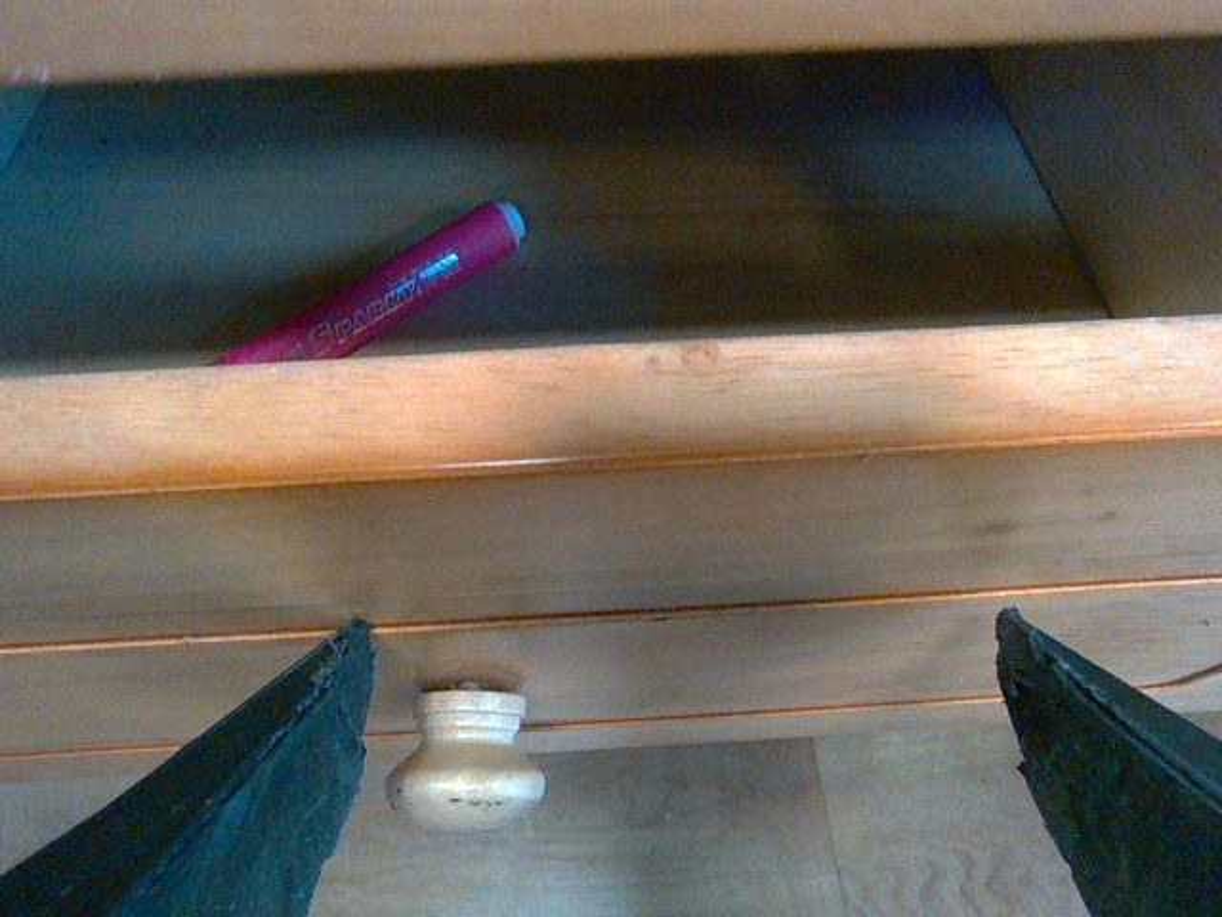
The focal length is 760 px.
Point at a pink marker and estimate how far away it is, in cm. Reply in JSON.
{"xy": [384, 287], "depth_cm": 20.4}
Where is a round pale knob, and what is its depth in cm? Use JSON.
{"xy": [468, 757], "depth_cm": 10.4}
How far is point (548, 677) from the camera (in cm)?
11.6
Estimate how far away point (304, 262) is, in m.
0.219
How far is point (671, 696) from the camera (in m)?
0.125
